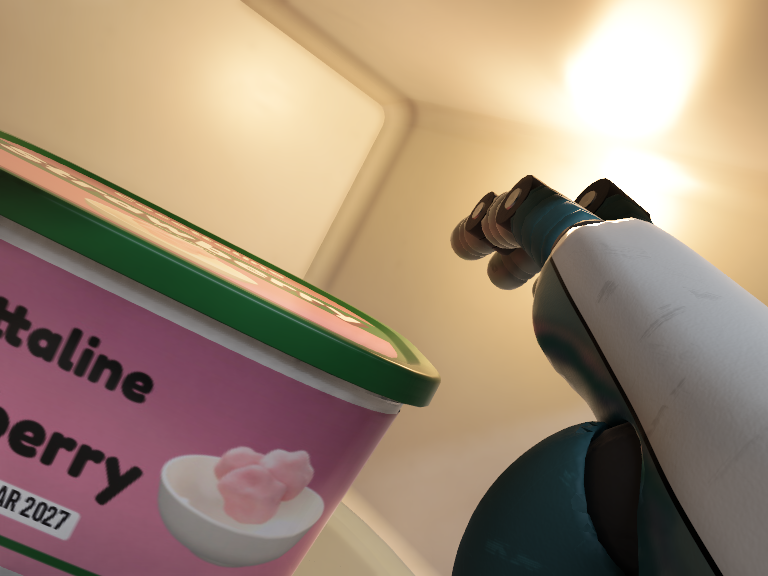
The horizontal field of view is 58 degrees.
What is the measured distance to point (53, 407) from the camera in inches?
6.47

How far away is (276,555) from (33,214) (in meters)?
0.104

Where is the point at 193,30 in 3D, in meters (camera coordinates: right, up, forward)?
(-0.095, 0.128, 0.347)

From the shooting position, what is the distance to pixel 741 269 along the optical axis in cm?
26.4

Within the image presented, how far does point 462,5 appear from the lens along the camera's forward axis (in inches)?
9.87

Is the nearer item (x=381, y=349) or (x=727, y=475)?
(x=727, y=475)

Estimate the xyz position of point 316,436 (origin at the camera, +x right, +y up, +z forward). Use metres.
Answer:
(-0.017, -0.038, 0.176)

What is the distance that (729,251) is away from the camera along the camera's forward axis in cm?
26.9

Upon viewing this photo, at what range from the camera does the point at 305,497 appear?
18.1 cm

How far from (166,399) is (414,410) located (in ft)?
0.653

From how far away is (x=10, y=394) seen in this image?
163 mm

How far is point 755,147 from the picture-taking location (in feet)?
0.794

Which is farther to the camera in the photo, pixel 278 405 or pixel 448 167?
pixel 448 167

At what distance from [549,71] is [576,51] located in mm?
29

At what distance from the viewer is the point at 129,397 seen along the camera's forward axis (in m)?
0.166

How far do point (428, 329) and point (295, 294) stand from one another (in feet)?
0.487

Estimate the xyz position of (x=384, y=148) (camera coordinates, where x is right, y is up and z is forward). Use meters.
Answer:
(0.000, 0.086, 0.431)

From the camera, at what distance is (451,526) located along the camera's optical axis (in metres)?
0.313

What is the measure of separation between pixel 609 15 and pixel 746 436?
16.2 cm

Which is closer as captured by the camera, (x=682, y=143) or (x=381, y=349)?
(x=381, y=349)

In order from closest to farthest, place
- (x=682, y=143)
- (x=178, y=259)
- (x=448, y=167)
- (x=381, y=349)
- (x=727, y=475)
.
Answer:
(x=727, y=475) < (x=178, y=259) < (x=381, y=349) < (x=682, y=143) < (x=448, y=167)

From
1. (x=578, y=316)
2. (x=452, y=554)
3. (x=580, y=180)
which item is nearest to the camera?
(x=578, y=316)
